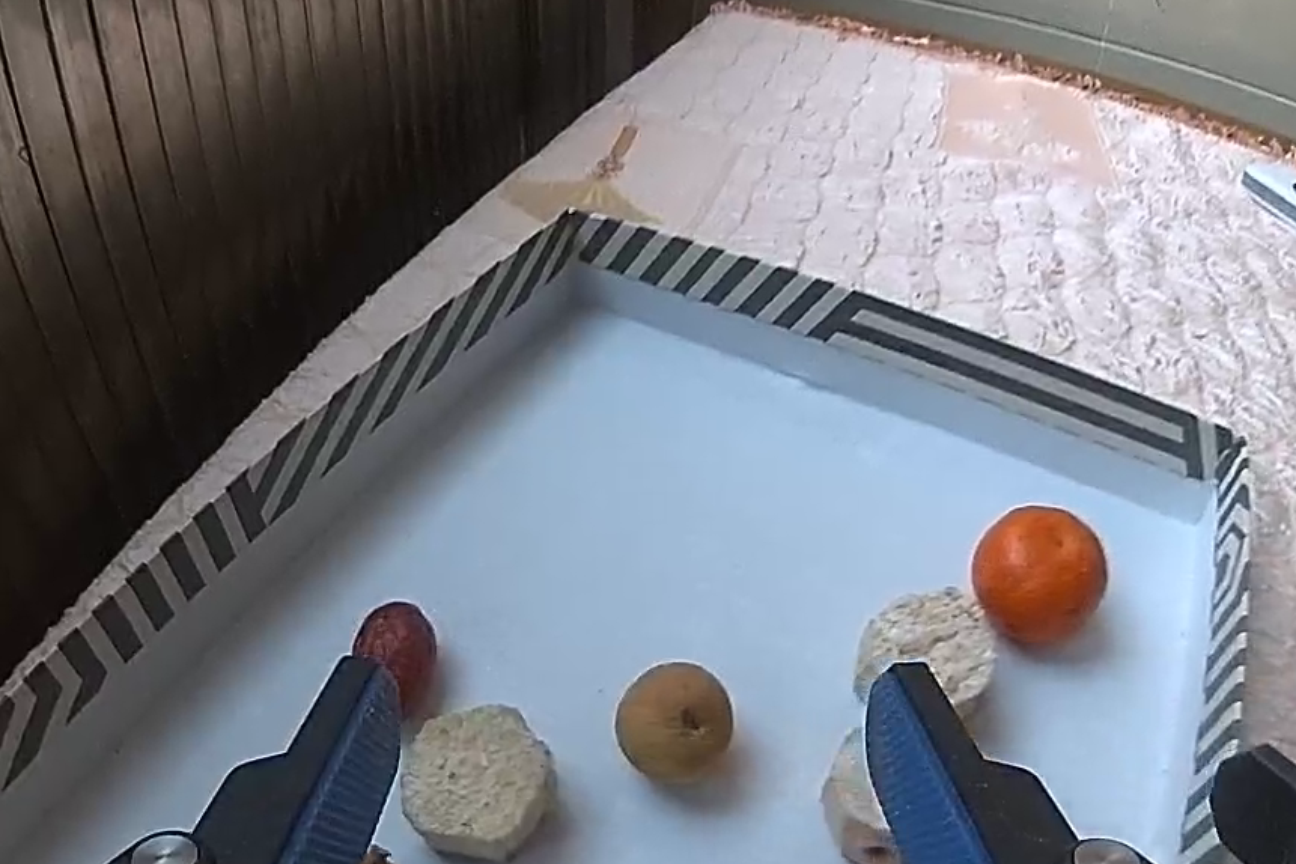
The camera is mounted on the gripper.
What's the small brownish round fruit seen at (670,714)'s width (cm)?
2.4 cm.
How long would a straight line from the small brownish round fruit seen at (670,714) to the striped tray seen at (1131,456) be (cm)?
16.3 cm.
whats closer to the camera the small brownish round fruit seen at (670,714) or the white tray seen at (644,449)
The small brownish round fruit.
